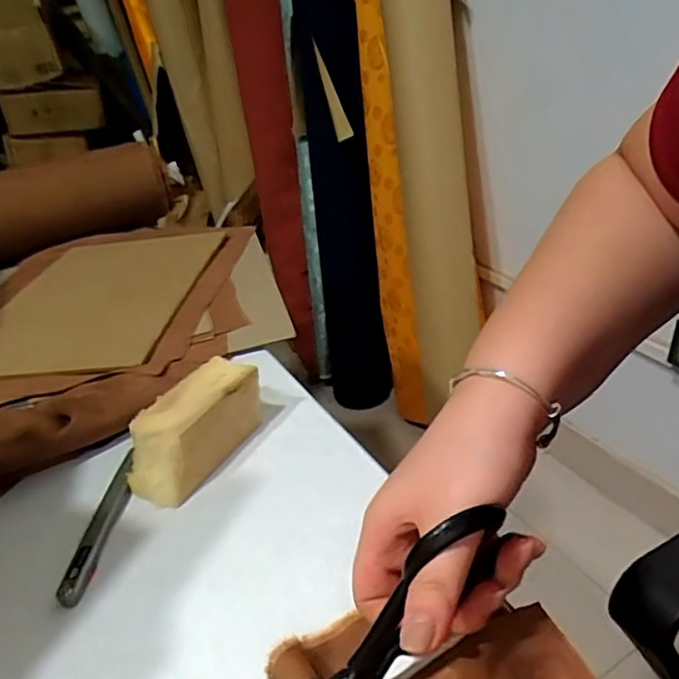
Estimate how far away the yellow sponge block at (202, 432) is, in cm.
45.0
